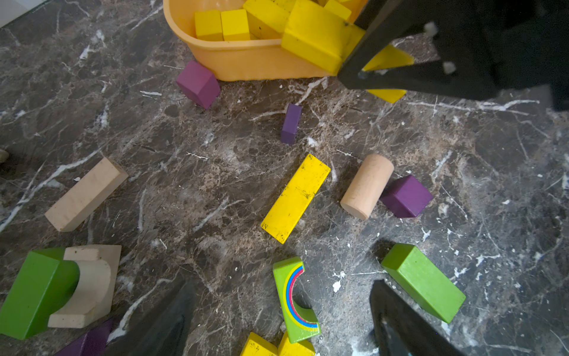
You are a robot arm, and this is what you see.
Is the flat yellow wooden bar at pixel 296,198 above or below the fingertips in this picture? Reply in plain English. In the picture, the flat yellow wooden bar at pixel 296,198 is above the fingertips.
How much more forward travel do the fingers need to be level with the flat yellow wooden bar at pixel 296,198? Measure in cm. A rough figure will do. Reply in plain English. Looking down the gripper's axis, the fingertips are behind the flat yellow wooden bar at pixel 296,198 by 11 centimetres.
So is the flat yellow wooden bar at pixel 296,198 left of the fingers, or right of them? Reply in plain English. In this image, the flat yellow wooden bar at pixel 296,198 sits on the gripper's right.
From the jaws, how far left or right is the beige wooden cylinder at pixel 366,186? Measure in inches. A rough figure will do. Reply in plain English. The off-center distance of the beige wooden cylinder at pixel 366,186 from the gripper centerline is 3 inches right.
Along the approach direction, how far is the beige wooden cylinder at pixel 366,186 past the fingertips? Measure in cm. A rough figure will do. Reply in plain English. Projected onto the approach axis, the distance from the fingertips to the beige wooden cylinder at pixel 366,186 comes to 11 centimetres.
